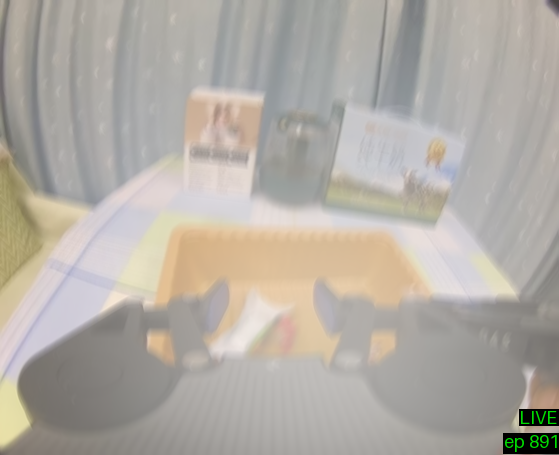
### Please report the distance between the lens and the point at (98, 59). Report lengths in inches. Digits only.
20.3

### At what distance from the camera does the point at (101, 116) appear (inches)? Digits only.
24.3

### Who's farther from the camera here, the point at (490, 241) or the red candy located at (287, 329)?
point at (490, 241)

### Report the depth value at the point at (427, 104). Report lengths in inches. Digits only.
21.2

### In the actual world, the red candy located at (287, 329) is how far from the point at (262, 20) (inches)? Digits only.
25.2

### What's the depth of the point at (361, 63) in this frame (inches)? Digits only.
18.8

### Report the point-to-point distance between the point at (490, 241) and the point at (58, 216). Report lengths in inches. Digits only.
64.7

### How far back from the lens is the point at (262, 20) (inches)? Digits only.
19.4

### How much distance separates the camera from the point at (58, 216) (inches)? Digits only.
25.9

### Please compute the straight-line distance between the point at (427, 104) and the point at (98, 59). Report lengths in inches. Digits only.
36.3

